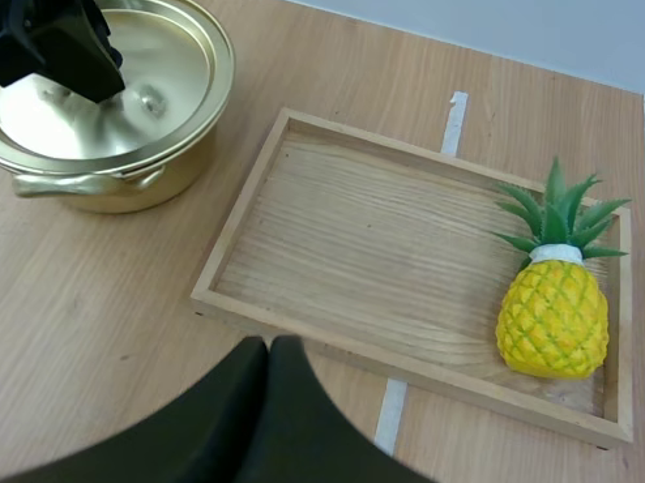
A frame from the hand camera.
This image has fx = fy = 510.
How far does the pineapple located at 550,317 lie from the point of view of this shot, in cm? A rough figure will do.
26 centimeters
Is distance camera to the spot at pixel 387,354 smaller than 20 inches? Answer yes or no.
yes
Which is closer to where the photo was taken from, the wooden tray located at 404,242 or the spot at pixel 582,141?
the wooden tray located at 404,242
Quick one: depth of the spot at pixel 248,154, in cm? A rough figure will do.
38 centimeters
